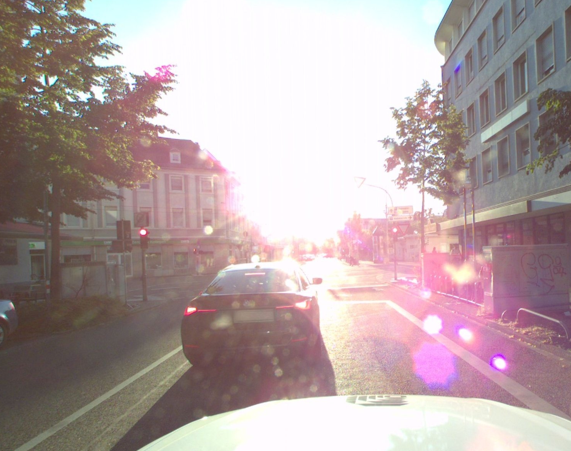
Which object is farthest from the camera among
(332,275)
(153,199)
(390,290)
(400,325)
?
(153,199)

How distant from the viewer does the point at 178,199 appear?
43042 millimetres

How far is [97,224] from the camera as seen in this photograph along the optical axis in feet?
134

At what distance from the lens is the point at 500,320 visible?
7142 mm

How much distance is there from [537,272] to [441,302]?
3.27m

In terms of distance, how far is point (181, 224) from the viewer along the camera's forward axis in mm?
43191

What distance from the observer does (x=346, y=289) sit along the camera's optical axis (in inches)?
667

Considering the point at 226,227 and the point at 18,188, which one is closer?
the point at 18,188

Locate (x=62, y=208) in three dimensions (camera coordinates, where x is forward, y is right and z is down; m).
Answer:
(12.95, -6.33, -0.41)

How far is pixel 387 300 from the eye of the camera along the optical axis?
1187 centimetres

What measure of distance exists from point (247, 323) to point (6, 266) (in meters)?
13.8

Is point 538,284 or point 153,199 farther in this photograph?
point 153,199

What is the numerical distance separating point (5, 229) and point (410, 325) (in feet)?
41.5

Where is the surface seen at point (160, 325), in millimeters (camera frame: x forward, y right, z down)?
(9849, -2892, 2448)

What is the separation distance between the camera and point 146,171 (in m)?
11.9

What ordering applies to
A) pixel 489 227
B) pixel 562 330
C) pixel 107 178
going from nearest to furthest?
1. pixel 562 330
2. pixel 107 178
3. pixel 489 227

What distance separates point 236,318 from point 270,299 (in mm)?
472

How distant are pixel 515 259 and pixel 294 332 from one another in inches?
242

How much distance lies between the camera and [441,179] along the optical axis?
15.8m

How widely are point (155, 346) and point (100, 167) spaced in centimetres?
587

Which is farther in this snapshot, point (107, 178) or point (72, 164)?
point (107, 178)

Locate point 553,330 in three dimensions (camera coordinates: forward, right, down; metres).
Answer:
(5.54, 4.66, 1.79)

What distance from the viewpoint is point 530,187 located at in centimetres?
1399
